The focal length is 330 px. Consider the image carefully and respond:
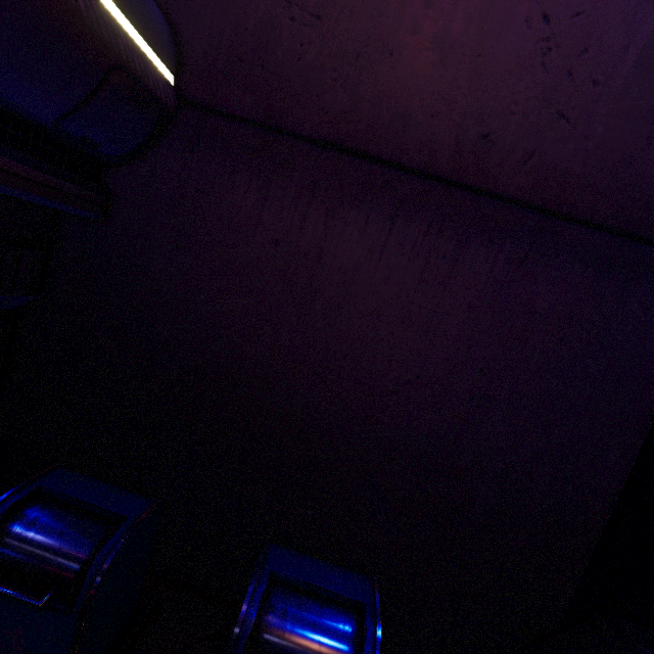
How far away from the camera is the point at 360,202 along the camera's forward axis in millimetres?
2570

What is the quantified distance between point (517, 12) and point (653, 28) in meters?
0.94

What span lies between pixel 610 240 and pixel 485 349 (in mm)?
1231

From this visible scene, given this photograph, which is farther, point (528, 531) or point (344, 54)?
point (528, 531)

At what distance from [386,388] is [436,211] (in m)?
1.46

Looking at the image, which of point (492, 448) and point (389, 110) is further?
point (492, 448)

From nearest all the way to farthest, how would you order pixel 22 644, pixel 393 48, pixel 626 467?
pixel 22 644 < pixel 393 48 < pixel 626 467

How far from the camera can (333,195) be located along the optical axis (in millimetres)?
2580

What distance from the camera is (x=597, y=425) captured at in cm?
260

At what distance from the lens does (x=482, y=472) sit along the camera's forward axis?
270cm

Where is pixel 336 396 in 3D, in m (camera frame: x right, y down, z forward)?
(0.08, 0.59, 2.73)

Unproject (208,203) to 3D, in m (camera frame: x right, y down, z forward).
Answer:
(-0.96, -1.00, 2.66)

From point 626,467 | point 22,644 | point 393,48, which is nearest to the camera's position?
point 22,644

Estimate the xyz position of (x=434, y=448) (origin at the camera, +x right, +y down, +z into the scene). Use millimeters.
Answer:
(894, 1005, 2713)

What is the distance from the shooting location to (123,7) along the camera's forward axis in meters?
1.96

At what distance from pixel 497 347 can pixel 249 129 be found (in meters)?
2.64

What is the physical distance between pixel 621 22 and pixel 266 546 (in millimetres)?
4442

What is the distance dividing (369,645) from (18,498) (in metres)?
2.32

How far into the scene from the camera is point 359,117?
251 centimetres

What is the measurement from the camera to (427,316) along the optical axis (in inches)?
103

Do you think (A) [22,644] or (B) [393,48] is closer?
(A) [22,644]

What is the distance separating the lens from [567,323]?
8.33ft

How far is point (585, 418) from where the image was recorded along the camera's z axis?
2.60 metres
